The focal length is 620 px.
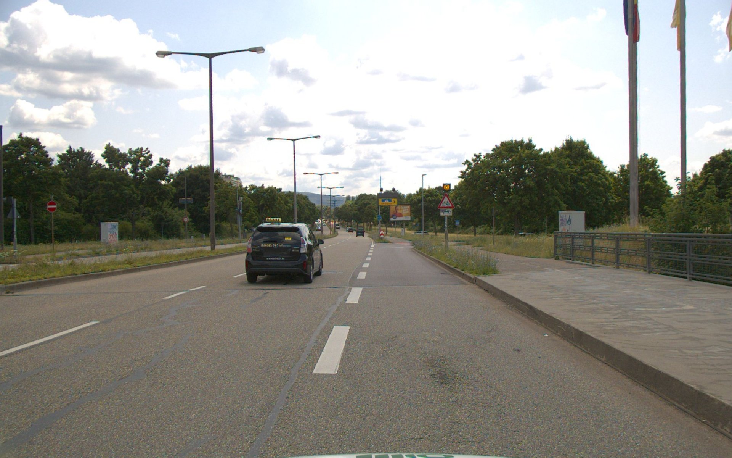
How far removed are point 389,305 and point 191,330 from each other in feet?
13.8

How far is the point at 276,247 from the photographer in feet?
50.1

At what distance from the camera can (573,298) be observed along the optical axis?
11.5 metres

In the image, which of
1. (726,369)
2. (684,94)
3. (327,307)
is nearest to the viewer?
(726,369)

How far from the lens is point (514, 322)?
32.8 ft

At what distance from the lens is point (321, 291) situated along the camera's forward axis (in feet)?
46.8

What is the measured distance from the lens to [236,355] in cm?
716

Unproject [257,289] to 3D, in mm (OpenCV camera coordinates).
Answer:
(-2714, 1442, 14558)

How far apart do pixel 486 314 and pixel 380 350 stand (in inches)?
151

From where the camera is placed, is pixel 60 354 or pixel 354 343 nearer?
pixel 60 354

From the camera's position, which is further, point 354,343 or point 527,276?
point 527,276

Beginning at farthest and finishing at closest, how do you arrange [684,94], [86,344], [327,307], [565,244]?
[684,94] → [565,244] → [327,307] → [86,344]

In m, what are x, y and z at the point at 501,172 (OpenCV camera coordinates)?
(15.71, -6.08, 74.46)

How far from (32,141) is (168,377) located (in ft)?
237

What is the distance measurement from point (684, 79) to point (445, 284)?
105 ft

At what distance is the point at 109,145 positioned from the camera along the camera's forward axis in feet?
250

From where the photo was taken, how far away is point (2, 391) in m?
5.60

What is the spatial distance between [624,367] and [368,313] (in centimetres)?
494

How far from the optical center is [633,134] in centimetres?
3978

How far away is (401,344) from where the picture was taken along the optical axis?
26.2ft

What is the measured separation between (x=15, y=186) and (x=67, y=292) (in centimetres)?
6143

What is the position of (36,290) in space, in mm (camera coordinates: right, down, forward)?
(-7501, 1385, 13745)

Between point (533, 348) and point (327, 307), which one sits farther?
point (327, 307)
